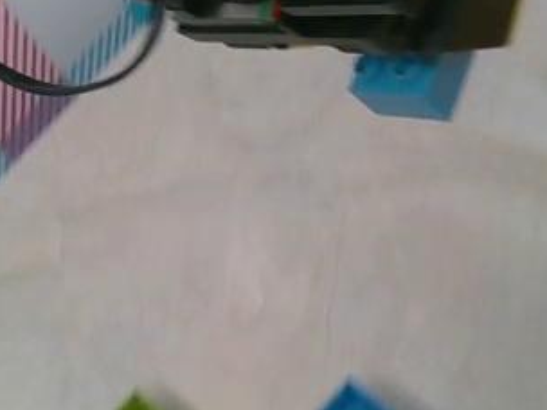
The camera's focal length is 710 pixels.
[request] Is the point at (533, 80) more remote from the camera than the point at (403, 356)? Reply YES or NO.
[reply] YES
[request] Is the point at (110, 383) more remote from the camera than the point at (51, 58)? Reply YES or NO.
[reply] NO
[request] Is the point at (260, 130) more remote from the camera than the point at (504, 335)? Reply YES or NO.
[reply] YES
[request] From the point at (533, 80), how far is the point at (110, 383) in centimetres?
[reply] ~28.9 centimeters
